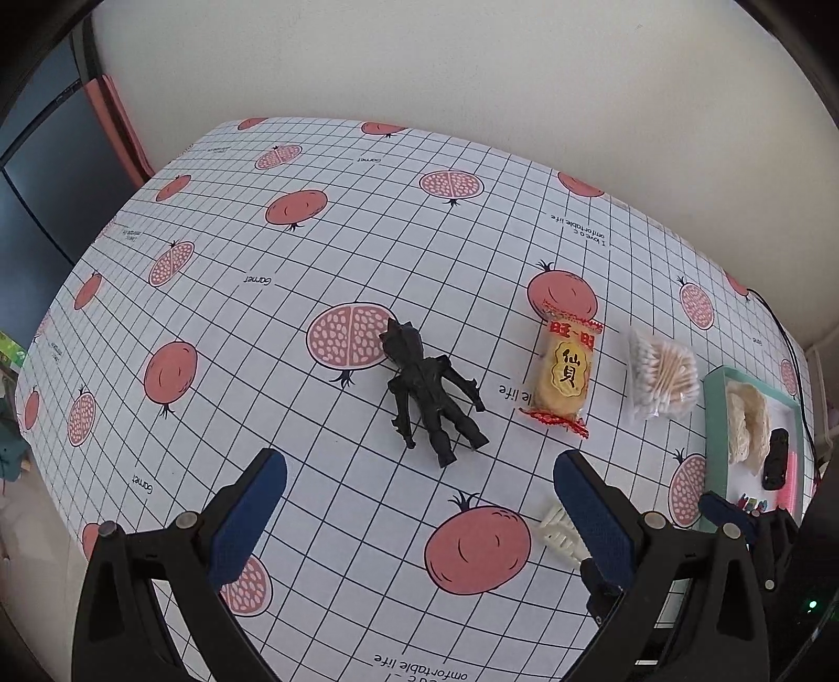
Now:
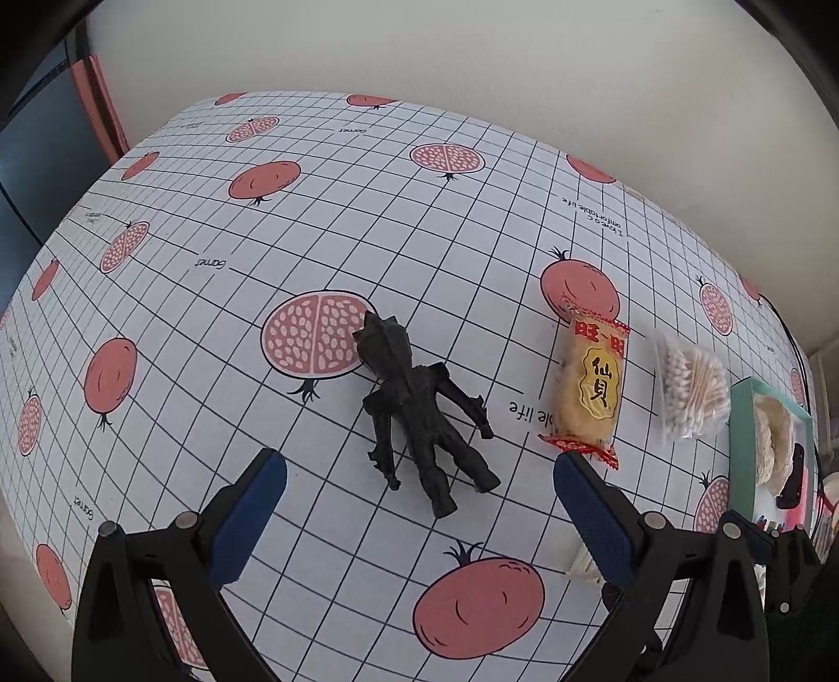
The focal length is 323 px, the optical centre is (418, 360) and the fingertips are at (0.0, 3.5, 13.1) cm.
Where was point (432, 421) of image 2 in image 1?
[438, 398]
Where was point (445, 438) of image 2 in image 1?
[448, 410]
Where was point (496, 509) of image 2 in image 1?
[489, 467]
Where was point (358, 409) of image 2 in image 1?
[384, 391]
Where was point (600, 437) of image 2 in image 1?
[569, 411]
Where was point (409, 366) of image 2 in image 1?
[421, 359]
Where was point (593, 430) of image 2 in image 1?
[563, 405]
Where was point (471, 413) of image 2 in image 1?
[468, 392]
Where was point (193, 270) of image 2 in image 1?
[242, 286]
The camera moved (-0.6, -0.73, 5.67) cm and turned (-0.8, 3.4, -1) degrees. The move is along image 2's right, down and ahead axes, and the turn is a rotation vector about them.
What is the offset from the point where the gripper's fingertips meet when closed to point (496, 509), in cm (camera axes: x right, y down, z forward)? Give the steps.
Same point in image 1: (489, 467)
Lens distortion: too large to triangulate
Depth: about 14.9 cm
Right of the camera: about 4.0 cm
Down from the camera: about 7.6 cm
From the fingertips = (right, down, depth) - fingertips = (4.0, 7.6, 14.9) - (0.0, 3.5, 13.1) = (4.0, 4.1, 1.8) cm
Between the fingers? no
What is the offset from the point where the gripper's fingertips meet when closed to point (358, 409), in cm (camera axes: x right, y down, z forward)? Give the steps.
Same point in image 1: (384, 391)
Lens distortion: small
Corrected for the turn = (384, 391) rotated by (0.8, -3.4, 1) degrees = (364, 386)
Disparity in y = 386 - 409 = -23 px
Pixels from centre = 386 - 360 = 26 px
Depth = (focal length * move down - pixels from centre * move ahead) / disparity = (323 * (-0.73) - 26 * 5.67) / (-23) = (-235.79 - 147.42) / (-23) = -383.21 / (-23) = 16.7 cm
Right of the camera = (x - centre x) * depth / focal length = (358 - 418) * 16.7 / 323 = -3.1 cm
Down from the camera = (y - centre y) * depth / focal length = (409 - 360) * 16.7 / 323 = 2.5 cm
From the fingertips = (right, down, depth) - fingertips = (-3.1, 2.5, 16.7) - (0.0, 3.5, 13.1) = (-3.1, -1.0, 3.6) cm
Between the fingers? no
